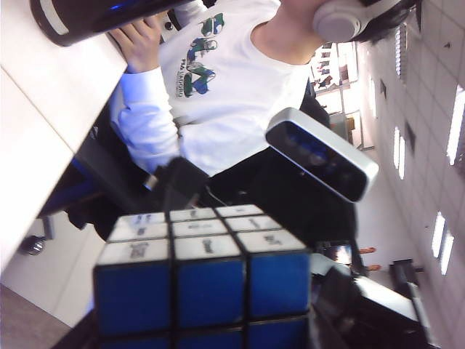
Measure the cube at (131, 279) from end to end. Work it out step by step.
Real size ≈ 2.6 cm
Opposite edges: (130, 241), (134, 332)
Size in the image = √((134 − 130)² + (332 − 241)²) = 91 px
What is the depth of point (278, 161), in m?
0.23
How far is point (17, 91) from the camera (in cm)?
35.7
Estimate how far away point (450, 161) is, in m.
3.39
